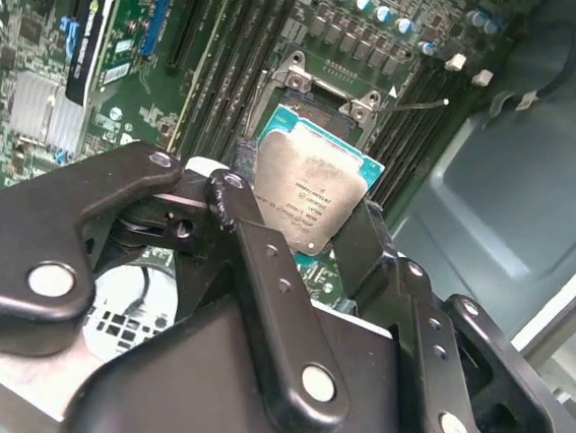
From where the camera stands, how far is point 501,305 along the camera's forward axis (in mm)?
188

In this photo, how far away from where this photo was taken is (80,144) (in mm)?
268

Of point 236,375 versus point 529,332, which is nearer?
point 236,375

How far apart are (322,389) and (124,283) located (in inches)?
12.44

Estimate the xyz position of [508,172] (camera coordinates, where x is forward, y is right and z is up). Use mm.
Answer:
(223, 121, 24)

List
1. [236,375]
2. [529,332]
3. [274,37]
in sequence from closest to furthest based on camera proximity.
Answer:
[236,375] → [529,332] → [274,37]

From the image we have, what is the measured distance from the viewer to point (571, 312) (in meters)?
0.16

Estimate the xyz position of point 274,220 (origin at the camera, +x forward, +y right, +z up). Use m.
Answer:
(0.150, -0.005, -0.001)

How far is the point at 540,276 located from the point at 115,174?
0.17 metres

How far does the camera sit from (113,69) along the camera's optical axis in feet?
0.66

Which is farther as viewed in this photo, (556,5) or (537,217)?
(556,5)

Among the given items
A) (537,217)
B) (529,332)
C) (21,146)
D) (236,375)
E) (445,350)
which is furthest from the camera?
(21,146)

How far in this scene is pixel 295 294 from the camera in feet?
0.26

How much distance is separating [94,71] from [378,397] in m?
0.18

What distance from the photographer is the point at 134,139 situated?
0.27 m

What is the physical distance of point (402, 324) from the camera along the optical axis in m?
0.10

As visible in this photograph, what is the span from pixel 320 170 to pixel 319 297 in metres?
0.21

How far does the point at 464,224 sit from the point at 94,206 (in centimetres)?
21.3

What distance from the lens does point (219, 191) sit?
104 mm

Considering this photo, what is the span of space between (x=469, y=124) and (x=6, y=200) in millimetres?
275

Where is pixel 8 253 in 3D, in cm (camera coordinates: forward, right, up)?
(5.9, -4.2, -0.6)

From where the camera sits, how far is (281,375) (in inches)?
2.39
